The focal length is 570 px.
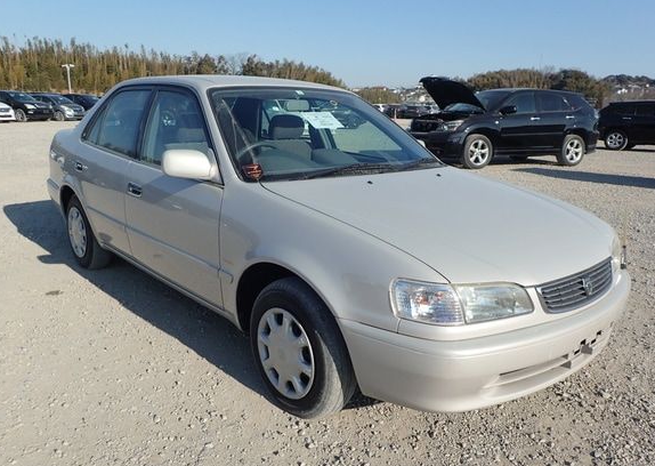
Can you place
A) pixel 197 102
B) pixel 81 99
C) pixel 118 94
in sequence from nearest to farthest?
1. pixel 197 102
2. pixel 118 94
3. pixel 81 99

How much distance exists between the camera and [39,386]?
3004mm

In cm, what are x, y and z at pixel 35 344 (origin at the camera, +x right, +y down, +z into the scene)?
(-178, 68, 349)

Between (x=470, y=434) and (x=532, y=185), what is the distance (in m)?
7.66

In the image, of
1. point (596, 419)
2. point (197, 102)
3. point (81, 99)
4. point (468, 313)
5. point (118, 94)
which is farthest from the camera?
point (81, 99)

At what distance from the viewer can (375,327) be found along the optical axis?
2274 millimetres

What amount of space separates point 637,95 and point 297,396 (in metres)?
48.0

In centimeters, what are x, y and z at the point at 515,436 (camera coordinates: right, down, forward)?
(87, 94, 261)

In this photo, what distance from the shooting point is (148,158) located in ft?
12.1

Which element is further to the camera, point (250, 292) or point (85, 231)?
point (85, 231)

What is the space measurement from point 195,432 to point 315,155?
5.44ft

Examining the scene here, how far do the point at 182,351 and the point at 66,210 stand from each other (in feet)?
7.58

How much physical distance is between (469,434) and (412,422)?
271 mm

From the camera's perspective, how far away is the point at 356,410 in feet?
9.24

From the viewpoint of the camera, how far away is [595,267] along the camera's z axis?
2620 mm

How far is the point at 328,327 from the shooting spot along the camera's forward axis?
96.8 inches

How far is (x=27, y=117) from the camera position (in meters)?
26.9

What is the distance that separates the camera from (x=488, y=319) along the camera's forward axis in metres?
2.24

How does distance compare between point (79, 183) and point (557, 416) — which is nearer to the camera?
point (557, 416)

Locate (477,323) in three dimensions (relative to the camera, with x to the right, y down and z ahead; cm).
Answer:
(59, 36, 221)

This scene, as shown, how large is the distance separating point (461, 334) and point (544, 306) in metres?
0.42

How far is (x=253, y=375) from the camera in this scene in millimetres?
3142

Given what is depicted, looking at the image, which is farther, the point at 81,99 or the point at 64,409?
the point at 81,99
